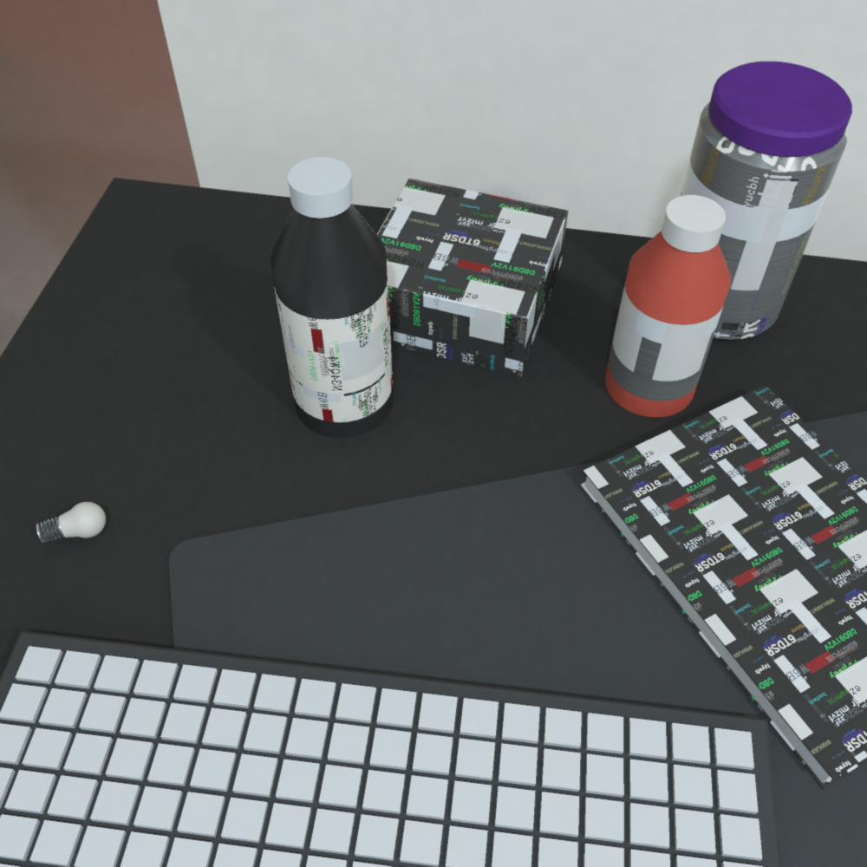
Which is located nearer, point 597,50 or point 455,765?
point 455,765

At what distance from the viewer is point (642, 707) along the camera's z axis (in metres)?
0.434

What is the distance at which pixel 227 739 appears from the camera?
0.420 m

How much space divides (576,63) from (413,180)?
21.6 cm

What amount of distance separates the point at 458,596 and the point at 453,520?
4.7cm

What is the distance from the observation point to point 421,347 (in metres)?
0.592

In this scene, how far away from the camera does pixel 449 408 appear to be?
0.568 metres

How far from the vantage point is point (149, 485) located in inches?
20.94

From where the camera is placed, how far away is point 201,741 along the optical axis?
0.423 m

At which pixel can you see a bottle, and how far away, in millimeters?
[333,304], 470 millimeters

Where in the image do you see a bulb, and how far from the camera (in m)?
(74, 523), 0.496 m

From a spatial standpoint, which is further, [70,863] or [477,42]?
[477,42]

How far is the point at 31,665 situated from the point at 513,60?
1.881 ft

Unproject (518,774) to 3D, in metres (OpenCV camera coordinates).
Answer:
(0.037, 0.149, 0.411)

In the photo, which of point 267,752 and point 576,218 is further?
point 576,218

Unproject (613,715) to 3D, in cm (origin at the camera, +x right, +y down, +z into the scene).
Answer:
(8.3, 12.9, 43.1)

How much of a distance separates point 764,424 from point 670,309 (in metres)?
0.098

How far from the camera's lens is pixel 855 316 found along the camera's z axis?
24.35 inches

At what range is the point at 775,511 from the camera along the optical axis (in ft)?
1.644
